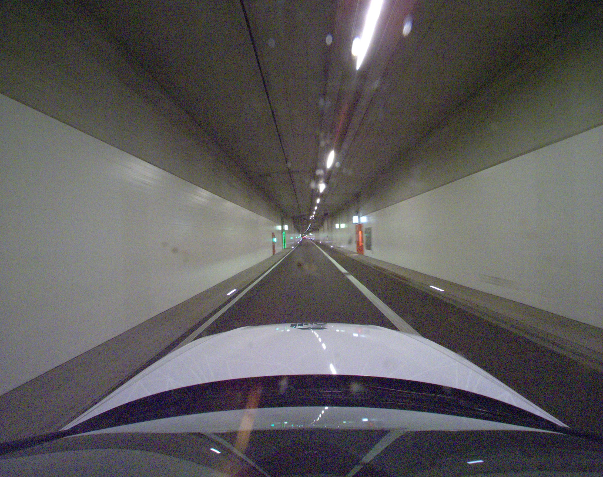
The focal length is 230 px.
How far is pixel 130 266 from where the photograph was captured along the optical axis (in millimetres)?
3918

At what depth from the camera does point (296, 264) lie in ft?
42.9

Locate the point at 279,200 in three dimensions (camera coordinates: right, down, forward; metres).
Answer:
(-2.43, -3.30, 20.43)

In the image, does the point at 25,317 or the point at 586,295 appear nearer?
the point at 25,317

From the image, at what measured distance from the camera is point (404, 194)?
32.7 feet

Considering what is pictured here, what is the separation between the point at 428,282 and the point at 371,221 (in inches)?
339

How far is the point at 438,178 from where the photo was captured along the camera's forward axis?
7.42m

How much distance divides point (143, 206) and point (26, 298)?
2.21 meters

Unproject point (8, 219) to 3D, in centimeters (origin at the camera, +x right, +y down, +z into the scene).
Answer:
(-308, -19, 234)

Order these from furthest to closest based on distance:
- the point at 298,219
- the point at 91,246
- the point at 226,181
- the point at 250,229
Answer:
the point at 298,219 → the point at 250,229 → the point at 226,181 → the point at 91,246

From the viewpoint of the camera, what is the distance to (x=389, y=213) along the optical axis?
39.3 feet

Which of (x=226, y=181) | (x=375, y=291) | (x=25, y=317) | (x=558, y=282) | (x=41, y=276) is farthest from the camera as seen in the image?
(x=226, y=181)

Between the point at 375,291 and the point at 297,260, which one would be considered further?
the point at 297,260

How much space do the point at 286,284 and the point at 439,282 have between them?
15.6ft

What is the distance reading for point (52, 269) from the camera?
2736 millimetres

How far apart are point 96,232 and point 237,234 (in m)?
6.73

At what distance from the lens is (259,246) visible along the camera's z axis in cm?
1446

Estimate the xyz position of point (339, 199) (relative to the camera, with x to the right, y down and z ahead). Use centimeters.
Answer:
(331, -355, 2189)

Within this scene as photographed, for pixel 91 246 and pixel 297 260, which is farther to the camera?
pixel 297 260

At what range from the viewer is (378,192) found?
13.6m

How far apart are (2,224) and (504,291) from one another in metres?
8.22

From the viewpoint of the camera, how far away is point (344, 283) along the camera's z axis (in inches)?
291

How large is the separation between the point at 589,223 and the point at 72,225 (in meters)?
7.56
